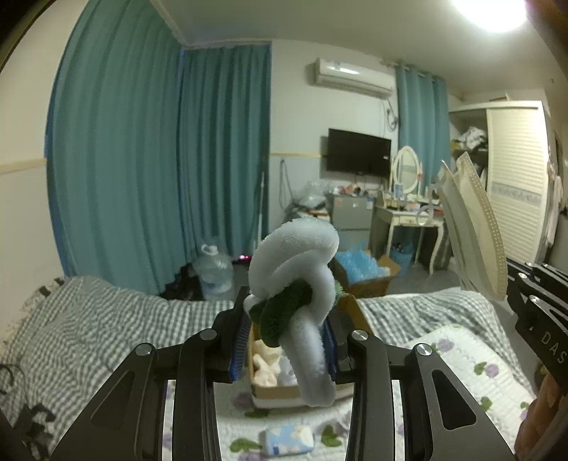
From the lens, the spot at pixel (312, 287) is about 7.3 centimeters away.
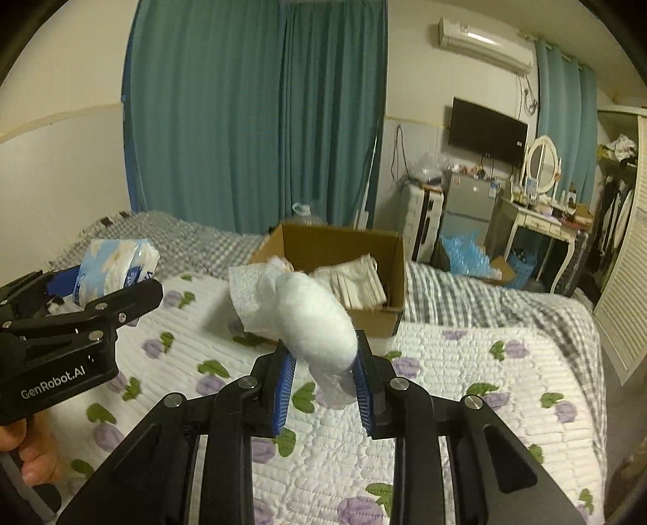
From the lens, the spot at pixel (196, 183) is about 120.6 centimeters away.
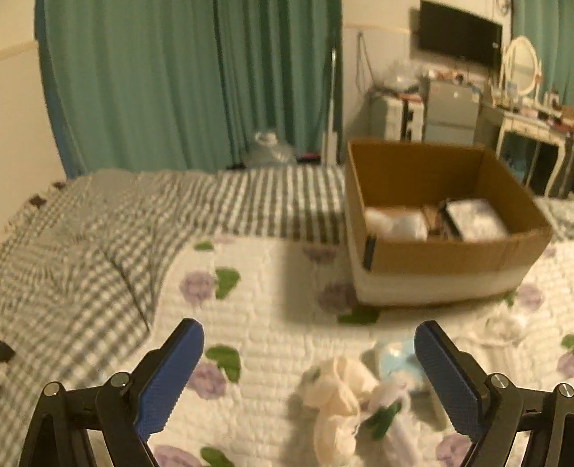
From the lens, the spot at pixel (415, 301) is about 24.2 centimeters away.
